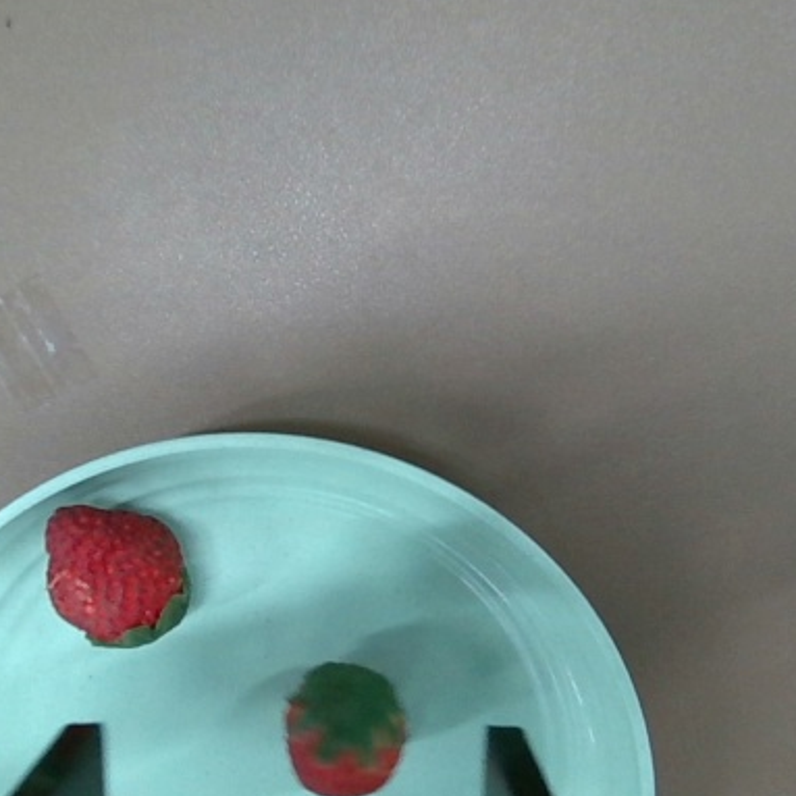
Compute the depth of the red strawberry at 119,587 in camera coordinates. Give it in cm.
18.2 centimeters.
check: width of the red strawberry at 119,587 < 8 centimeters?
Yes.
